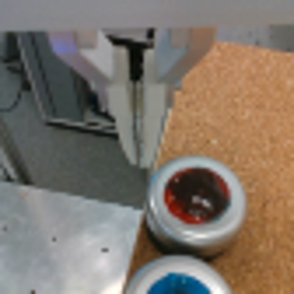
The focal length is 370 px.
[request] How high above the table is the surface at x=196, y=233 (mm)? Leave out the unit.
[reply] 37
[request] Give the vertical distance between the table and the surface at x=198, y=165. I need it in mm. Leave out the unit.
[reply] 37
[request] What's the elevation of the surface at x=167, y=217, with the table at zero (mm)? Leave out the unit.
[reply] 37
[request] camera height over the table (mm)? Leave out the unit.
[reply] 253
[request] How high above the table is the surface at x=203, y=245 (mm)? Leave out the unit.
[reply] 32
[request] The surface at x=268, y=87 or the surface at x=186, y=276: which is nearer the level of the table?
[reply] surface at x=268, y=87
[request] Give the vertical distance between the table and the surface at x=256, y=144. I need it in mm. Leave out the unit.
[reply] 0
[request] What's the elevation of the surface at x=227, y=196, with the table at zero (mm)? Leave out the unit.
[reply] 41
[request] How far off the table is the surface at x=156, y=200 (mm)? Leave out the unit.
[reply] 37
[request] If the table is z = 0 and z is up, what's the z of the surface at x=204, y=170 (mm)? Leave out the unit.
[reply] 41
